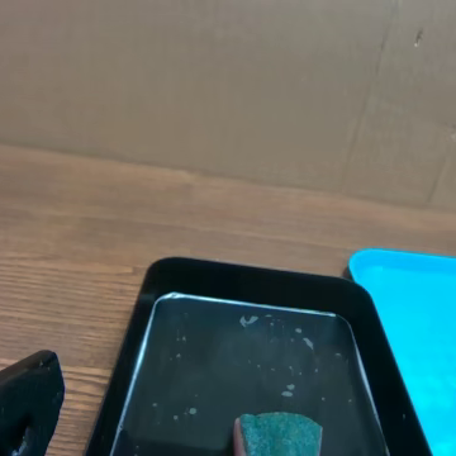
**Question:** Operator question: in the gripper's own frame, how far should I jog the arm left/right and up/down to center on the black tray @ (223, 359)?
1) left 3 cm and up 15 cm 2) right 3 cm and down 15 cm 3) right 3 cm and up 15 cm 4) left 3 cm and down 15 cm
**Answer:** 4)

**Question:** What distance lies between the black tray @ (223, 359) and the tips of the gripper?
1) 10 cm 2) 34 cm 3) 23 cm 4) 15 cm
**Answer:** 3)

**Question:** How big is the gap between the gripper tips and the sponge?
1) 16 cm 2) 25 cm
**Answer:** 1)

